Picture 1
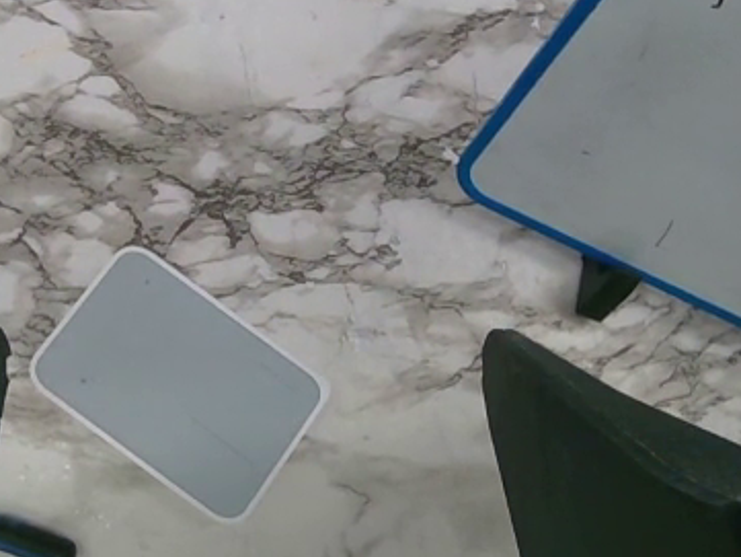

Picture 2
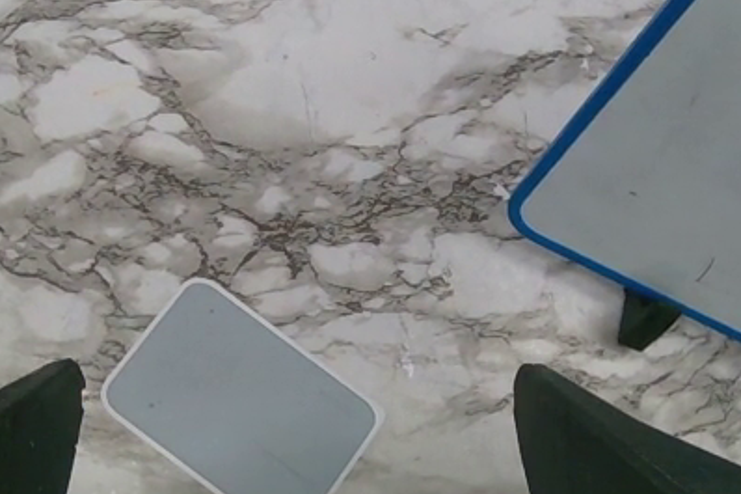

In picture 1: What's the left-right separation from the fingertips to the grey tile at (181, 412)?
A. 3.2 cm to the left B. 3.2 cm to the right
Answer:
A.
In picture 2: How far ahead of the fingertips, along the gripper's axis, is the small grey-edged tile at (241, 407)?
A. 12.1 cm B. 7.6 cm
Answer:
B.
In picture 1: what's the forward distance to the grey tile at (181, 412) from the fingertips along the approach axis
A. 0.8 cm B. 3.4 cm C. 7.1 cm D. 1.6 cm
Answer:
C.
